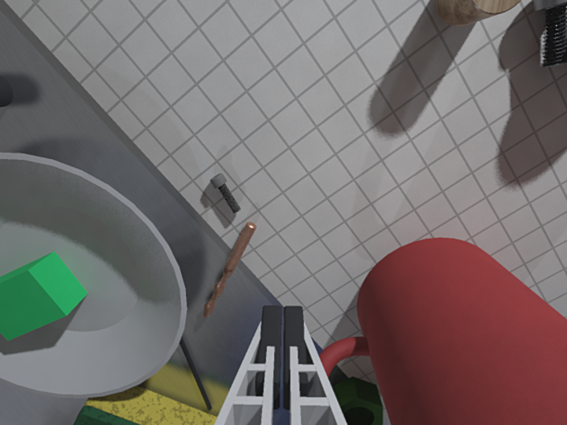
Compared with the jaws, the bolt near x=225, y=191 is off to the left.
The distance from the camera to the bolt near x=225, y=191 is 6.9 inches.
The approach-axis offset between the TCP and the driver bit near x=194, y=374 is 2.8 inches.
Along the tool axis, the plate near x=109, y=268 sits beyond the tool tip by 2.8 inches.
